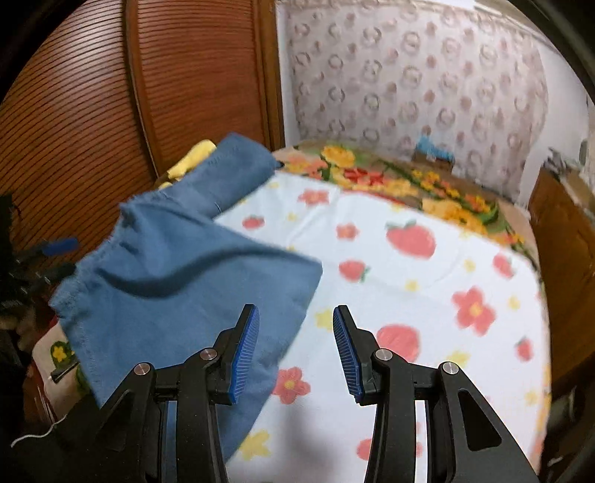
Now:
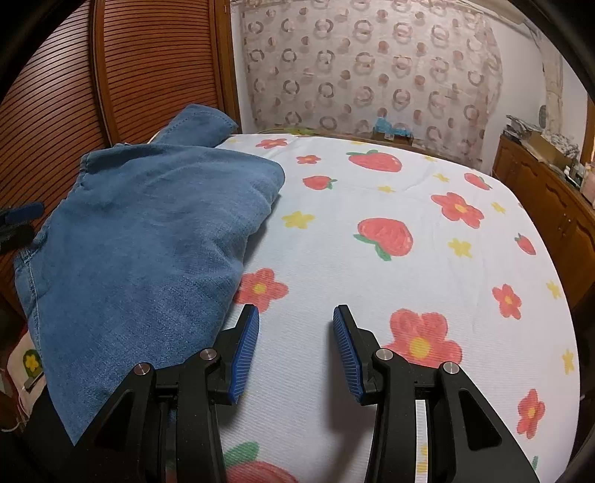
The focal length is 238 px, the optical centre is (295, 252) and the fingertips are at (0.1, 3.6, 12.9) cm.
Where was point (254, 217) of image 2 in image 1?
[291, 334]
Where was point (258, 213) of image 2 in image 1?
[295, 327]
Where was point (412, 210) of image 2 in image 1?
[429, 314]
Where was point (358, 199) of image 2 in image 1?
[384, 299]
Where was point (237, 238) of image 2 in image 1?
[276, 356]
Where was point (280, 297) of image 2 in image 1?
[304, 394]
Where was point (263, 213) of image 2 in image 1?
[298, 322]
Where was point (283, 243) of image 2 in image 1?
[312, 345]
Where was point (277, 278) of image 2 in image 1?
[303, 378]
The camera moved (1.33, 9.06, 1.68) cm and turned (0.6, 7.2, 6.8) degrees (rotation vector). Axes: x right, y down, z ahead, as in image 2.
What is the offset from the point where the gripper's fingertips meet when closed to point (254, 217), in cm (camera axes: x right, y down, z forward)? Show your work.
In image 1: (291, 334)
Lens distortion: small
Corrected for the turn = (291, 334) rotated by (-0.6, -7.2, -6.8) degrees = (271, 339)
Disparity in y = 339 - 217 = 122 px
Pixels from centre = 339 - 252 = 87 px
Depth = (focal length · move down - pixels from centre · move ahead) / disparity = (238 · 9.06 - 87 · 1.68) / 122 = (2156.28 - 146.16) / 122 = 2010.12 / 122 = 16.5 cm
Right of the camera = (x - centre x) · depth / focal length = (254 - 295) · 16.5 / 238 = -2.8 cm
Down from the camera = (y - centre y) · depth / focal length = (217 - 252) · 16.5 / 238 = -2.4 cm
Offset = (right, down, depth) - fingertips = (-2.8, -2.4, 16.5) - (0.1, 3.6, 12.9) = (-2.9, -6.0, 3.6) cm
Would closing now pinch that exact spot? no
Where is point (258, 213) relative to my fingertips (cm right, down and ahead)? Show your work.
In image 1: (295, 327)
Lens distortion: small
Corrected for the turn = (295, 327) rotated by (-0.6, -7.2, -6.8) degrees = (274, 331)
Disparity in y = 331 - 213 = 118 px
Pixels from centre = 331 - 252 = 79 px
Depth = (focal length · move down - pixels from centre · move ahead) / disparity = (238 · 9.06 - 79 · 1.68) / 118 = (2156.28 - 132.72) / 118 = 2023.56 / 118 = 17.1 cm
Right of the camera = (x - centre x) · depth / focal length = (258 - 295) · 17.1 / 238 = -2.7 cm
Down from the camera = (y - centre y) · depth / focal length = (213 - 252) · 17.1 / 238 = -2.8 cm
Offset = (right, down, depth) - fingertips = (-2.7, -2.8, 17.1) - (0.1, 3.6, 12.9) = (-2.8, -6.4, 4.2) cm
Would closing now pinch that exact spot? no
